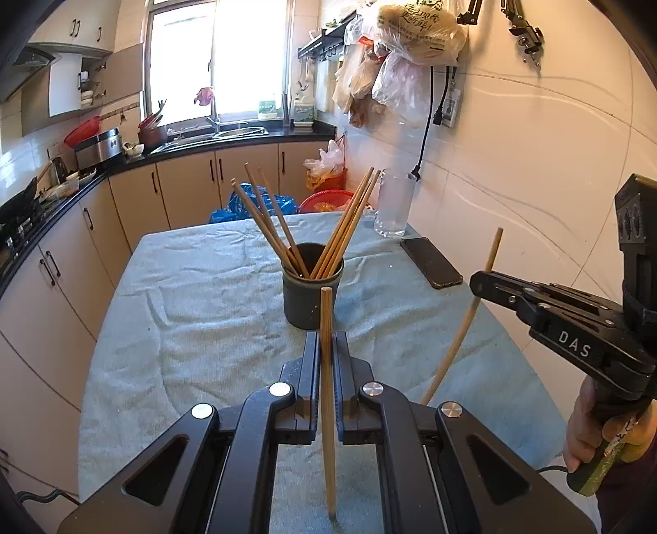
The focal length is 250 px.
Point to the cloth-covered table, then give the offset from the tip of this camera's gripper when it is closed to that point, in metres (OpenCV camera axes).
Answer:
(185, 321), offset (-0.222, 0.040, 0.218)

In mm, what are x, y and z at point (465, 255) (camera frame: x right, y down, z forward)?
(382, -51, 620)

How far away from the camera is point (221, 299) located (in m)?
0.395

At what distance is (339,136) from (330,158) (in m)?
0.223

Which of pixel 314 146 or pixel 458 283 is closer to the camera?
pixel 458 283

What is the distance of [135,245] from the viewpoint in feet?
4.425

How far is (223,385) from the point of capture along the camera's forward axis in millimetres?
278

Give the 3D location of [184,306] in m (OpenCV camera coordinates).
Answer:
(-0.236, 0.054, 0.372)

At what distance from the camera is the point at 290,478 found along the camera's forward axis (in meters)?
0.198

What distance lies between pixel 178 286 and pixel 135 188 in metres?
1.255

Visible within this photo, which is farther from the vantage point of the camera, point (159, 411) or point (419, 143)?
point (419, 143)

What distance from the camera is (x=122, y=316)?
1.086 ft

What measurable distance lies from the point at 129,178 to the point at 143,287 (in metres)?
1.223

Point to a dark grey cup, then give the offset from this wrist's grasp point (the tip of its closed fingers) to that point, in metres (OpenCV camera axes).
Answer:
(309, 299), offset (-0.022, -0.002, 0.191)

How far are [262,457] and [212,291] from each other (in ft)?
1.328

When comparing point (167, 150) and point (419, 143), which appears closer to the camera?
point (419, 143)

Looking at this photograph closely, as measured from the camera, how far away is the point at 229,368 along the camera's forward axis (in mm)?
300

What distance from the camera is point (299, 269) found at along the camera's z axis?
1.138 feet

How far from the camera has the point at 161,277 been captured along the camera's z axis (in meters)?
0.421
